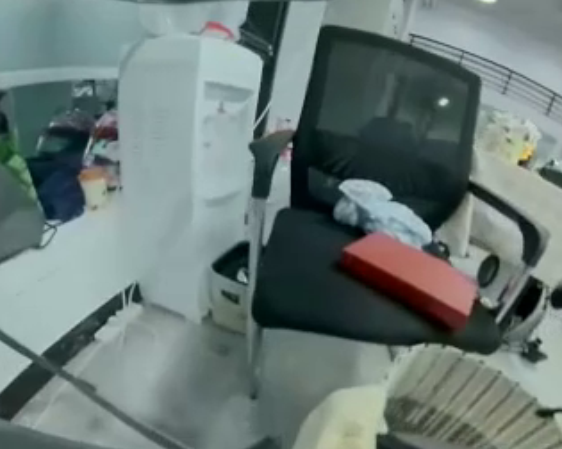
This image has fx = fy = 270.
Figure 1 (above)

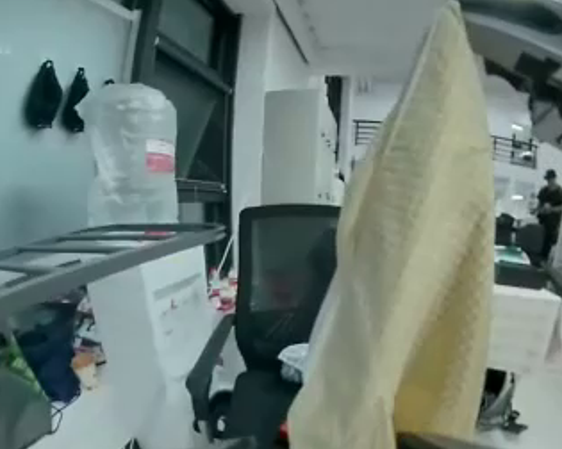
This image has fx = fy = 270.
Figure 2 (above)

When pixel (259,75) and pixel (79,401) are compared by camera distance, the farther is pixel (259,75).
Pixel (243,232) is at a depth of 84.9 cm.
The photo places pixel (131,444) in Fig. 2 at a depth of 78.3 cm.
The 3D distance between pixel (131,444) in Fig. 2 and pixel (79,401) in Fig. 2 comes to 30.8 cm.
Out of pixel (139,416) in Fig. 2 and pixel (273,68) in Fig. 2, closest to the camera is pixel (139,416) in Fig. 2.
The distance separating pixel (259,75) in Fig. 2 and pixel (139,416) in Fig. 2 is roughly 226.0 cm.
